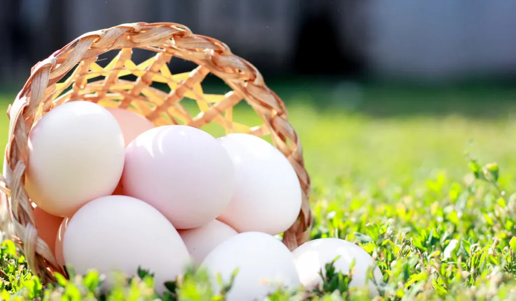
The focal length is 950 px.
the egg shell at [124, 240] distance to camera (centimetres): 40.0
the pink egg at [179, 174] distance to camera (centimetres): 43.1
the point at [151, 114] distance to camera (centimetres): 52.5
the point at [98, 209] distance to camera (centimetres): 41.0
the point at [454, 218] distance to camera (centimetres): 51.8
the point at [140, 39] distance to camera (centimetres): 44.1
